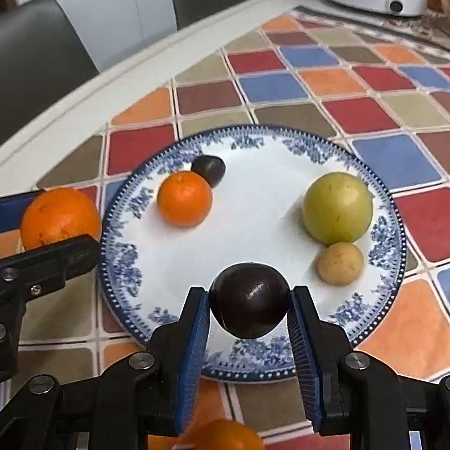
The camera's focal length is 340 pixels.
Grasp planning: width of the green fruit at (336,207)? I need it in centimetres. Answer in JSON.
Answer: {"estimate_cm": 4.8}
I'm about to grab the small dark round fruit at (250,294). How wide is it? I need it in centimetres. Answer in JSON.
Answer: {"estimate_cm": 2.7}
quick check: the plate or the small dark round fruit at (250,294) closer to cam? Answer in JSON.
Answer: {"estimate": "small dark round fruit"}
